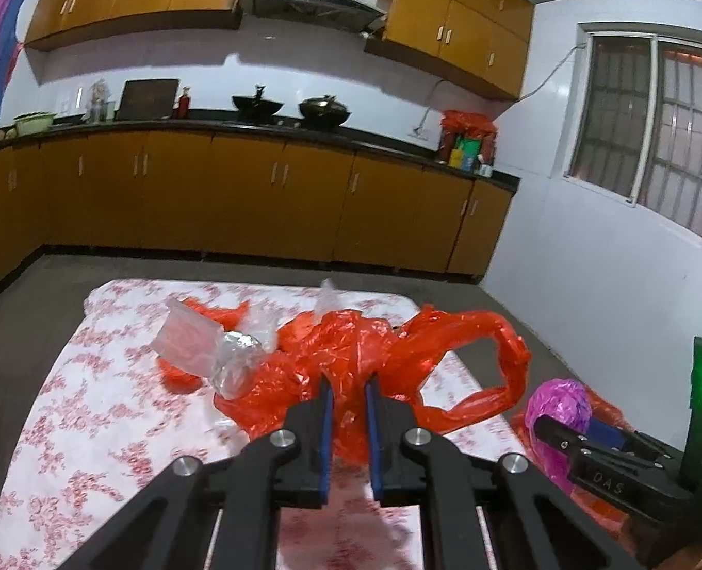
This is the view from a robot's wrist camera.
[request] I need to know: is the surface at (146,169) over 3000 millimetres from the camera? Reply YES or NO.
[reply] NO
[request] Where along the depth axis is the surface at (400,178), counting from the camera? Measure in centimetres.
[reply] around 170.9 centimetres
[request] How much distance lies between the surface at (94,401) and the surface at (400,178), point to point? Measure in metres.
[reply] around 1.732 metres
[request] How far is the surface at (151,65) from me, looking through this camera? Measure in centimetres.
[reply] around 140.5 centimetres
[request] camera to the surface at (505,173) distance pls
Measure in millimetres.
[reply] around 2013 millimetres
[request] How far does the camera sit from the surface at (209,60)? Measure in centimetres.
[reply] around 152.7 centimetres
